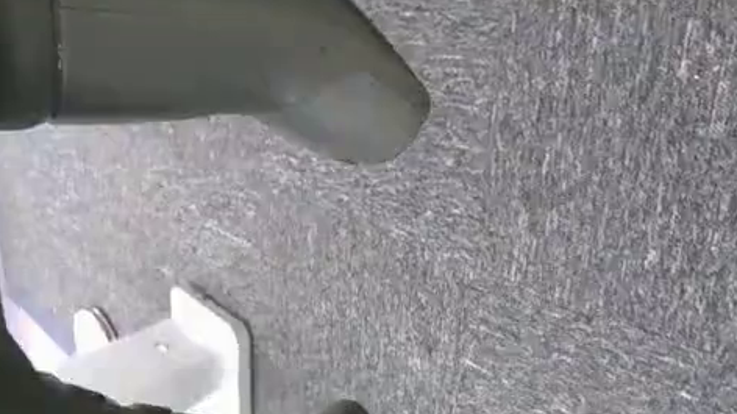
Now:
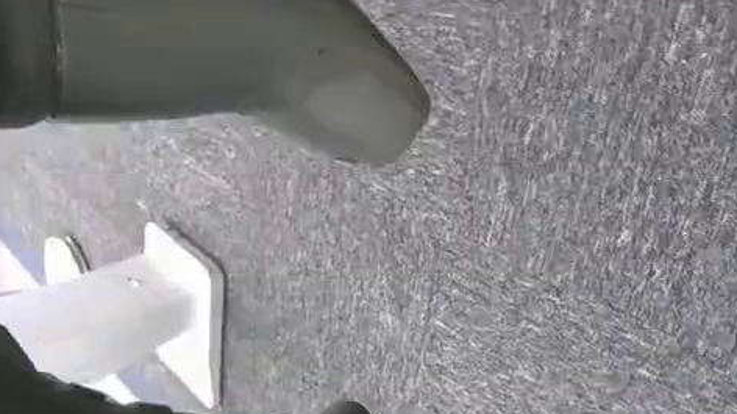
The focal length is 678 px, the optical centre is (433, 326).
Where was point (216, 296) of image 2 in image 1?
[243, 354]
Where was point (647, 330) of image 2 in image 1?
[684, 350]
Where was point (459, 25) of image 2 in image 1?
[468, 66]
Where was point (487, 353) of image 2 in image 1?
[520, 389]
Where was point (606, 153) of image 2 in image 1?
[626, 176]
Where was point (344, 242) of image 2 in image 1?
[367, 290]
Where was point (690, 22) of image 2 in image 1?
[699, 37]
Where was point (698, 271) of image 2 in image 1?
[732, 285]
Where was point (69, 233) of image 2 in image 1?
[96, 305]
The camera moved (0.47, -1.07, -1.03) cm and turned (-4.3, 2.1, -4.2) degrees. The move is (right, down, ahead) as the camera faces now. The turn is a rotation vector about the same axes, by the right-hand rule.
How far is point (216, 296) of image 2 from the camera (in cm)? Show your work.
In image 1: (243, 354)
Lens distortion: small
With the camera's turn undone = (243, 354) rotated by (4.3, -2.1, 4.2) degrees = (216, 288)
Parallax in y = 288 - 296 = -8 px, too small to triangulate
Depth ≈ 106.9 cm
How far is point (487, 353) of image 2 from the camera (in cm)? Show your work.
In image 1: (520, 389)
Lens distortion: small
With the camera's turn undone = (520, 389) rotated by (4.3, -2.1, 4.2) degrees = (492, 343)
Parallax in y = 343 - 353 = -10 px
Pixels from centre = 343 - 326 = 17 px
Depth = (focal length * move down - pixels from centre * move ahead) / parallax = (678 * (-1.07) - 17 * (-1.03)) / (-10) = (-725.46 - (-17.51)) / (-10) = -707.95 / (-10) = 70.8 cm
